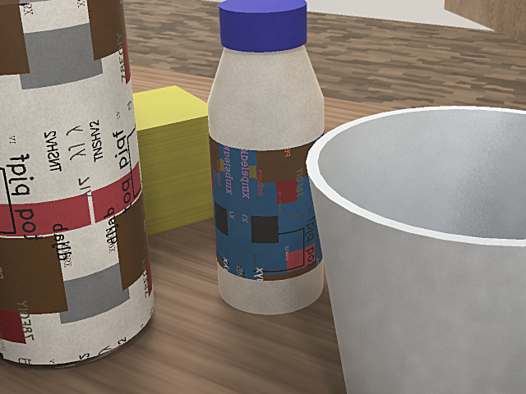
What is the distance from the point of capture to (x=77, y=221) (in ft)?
0.79

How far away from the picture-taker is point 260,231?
278 mm

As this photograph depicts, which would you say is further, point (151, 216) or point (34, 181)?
point (151, 216)

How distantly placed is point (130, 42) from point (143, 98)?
4.23 m

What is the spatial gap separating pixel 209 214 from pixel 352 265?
0.19 meters

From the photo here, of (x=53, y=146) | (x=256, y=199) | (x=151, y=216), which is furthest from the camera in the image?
(x=151, y=216)

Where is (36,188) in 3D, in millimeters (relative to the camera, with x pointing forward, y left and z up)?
(233, 68, 3)

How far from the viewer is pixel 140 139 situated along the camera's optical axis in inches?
13.18

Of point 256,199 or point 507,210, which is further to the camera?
point 256,199

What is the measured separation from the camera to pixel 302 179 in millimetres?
274

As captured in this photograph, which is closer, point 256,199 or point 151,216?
point 256,199

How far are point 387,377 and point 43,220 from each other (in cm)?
11.3

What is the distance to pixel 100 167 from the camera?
241mm

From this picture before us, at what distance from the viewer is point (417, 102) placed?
3.34m

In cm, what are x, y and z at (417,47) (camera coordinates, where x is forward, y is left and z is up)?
(417.7, -83.3, 80.6)

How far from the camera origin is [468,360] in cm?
18.1

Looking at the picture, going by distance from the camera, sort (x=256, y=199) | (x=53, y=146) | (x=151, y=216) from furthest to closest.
(x=151, y=216), (x=256, y=199), (x=53, y=146)

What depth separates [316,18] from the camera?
4888 mm

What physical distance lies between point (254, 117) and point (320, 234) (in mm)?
70

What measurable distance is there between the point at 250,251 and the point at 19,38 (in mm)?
113

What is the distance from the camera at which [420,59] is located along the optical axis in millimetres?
3954

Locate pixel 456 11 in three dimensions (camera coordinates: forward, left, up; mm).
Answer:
(4868, -1213, 1166)

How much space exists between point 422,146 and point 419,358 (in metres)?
0.08
